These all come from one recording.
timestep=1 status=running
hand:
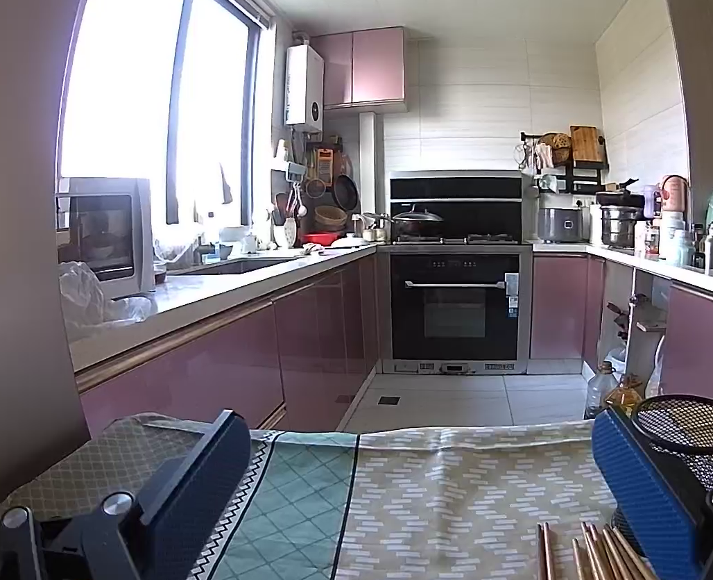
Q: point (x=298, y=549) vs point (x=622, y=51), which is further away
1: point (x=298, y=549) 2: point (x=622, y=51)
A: 2
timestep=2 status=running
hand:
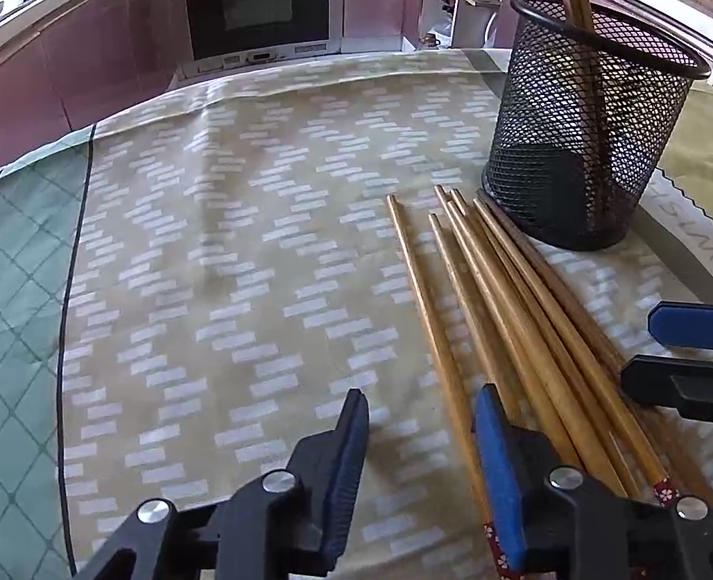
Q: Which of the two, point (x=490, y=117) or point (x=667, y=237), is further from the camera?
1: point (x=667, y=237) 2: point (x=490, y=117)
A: 2
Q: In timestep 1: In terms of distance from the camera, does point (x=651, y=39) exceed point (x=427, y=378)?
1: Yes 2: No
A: 2
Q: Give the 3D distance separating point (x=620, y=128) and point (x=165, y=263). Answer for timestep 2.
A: 0.6 feet
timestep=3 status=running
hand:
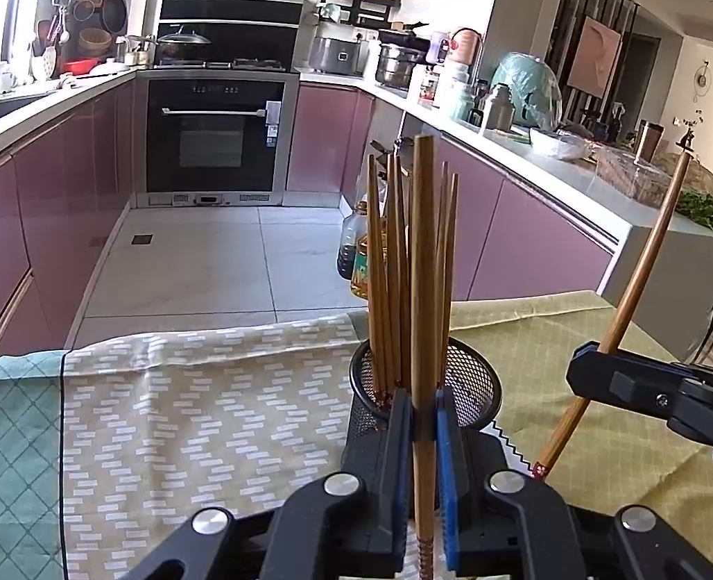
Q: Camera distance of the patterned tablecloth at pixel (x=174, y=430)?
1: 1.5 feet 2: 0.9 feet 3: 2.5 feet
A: 2
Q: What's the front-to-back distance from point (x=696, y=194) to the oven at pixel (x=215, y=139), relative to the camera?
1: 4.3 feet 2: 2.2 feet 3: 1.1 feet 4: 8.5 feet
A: 1
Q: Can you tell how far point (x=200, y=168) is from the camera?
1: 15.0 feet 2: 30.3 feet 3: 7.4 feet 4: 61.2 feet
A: 3
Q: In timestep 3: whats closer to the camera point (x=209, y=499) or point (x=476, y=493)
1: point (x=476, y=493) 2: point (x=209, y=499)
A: 1
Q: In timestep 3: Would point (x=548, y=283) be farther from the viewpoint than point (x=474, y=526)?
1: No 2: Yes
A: 2
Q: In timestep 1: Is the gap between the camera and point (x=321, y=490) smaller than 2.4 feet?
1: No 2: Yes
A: 2
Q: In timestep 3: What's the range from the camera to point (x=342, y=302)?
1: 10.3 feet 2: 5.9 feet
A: 2
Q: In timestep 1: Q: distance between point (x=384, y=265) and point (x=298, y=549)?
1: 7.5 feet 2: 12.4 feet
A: 1
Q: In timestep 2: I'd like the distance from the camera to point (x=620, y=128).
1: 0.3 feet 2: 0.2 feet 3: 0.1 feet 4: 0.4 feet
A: 4
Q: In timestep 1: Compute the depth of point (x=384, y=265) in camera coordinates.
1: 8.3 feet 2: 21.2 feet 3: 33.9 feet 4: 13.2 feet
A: 1
